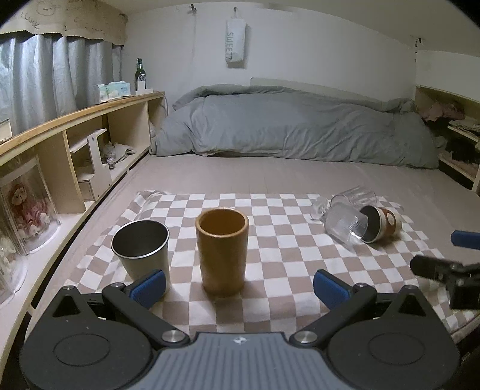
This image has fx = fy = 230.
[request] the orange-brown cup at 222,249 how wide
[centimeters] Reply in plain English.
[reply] The width across the orange-brown cup at 222,249 works out to 6.5 centimeters.
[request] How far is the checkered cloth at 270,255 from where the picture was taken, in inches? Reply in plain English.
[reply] Relative to the camera, the checkered cloth at 270,255 sits at a depth of 16.4 inches.
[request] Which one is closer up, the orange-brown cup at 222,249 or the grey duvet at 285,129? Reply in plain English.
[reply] Between the grey duvet at 285,129 and the orange-brown cup at 222,249, the nearer to the camera turns out to be the orange-brown cup.
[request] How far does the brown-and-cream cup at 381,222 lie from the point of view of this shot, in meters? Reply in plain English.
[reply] The distance between the lens and the brown-and-cream cup at 381,222 is 0.402 meters.
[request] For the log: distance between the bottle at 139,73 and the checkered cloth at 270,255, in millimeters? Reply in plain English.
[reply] Between the bottle at 139,73 and the checkered cloth at 270,255, the distance is 1404 millimeters.
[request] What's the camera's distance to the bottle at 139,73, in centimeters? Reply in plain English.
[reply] Looking through the camera, the bottle at 139,73 is about 111.9 centimeters away.
